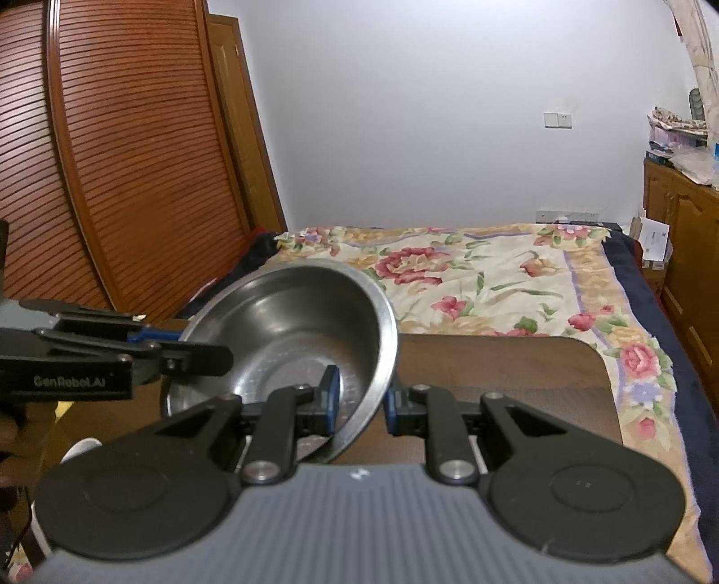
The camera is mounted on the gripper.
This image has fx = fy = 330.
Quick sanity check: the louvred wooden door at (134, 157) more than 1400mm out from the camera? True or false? false
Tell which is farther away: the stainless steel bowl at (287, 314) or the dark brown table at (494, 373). dark brown table
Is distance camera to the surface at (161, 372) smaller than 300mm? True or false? true
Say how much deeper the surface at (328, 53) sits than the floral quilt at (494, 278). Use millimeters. 754
